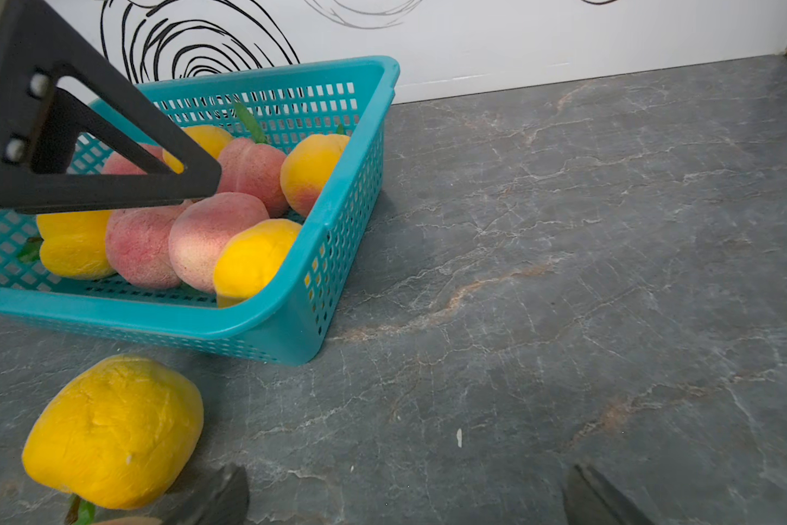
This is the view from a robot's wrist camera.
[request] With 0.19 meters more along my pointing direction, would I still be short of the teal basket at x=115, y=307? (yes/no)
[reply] no
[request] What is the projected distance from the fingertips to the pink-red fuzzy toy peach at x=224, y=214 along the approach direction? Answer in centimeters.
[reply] 18.5 centimeters
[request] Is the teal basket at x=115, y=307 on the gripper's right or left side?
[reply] left
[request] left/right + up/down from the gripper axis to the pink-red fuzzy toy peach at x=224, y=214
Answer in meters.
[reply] left: 0.142 meters; down: 0.020 meters
